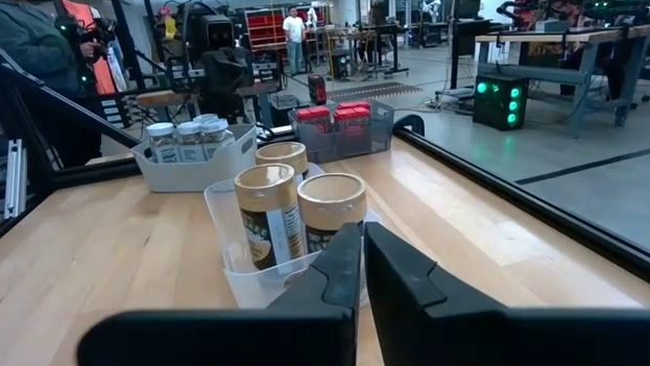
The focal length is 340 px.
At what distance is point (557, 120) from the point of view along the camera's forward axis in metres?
3.58

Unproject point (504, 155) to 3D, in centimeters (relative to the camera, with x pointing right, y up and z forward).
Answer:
(152.4, 23.0, 285.9)

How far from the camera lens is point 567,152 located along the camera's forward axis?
2796mm

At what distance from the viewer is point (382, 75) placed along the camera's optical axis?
5.62m

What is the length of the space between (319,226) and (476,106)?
13.316ft

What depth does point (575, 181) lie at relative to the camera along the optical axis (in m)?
2.34

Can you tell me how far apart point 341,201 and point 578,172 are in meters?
2.85

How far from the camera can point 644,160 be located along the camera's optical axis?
2.54m

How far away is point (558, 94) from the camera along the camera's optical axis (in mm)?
3891

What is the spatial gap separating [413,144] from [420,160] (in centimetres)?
8.6

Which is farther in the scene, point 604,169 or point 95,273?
point 604,169

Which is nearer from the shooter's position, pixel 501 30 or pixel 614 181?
pixel 614 181

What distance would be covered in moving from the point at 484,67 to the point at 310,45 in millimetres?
2365

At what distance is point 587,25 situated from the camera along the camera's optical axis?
3.13 meters

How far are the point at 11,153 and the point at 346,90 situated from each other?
16.026 ft

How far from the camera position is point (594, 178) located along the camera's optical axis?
2340 mm

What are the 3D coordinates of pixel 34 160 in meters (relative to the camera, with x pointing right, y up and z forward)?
(-0.555, 0.044, 0.647)

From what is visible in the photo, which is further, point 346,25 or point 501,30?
point 346,25

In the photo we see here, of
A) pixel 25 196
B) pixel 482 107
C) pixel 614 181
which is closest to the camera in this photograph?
pixel 25 196

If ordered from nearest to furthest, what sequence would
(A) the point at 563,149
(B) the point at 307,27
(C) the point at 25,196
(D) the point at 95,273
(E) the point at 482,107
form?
(D) the point at 95,273, (C) the point at 25,196, (A) the point at 563,149, (E) the point at 482,107, (B) the point at 307,27

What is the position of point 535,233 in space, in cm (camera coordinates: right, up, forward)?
(24.6, -5.8, 39.1)

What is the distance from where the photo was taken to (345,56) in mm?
5104

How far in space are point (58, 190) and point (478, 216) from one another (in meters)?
0.76
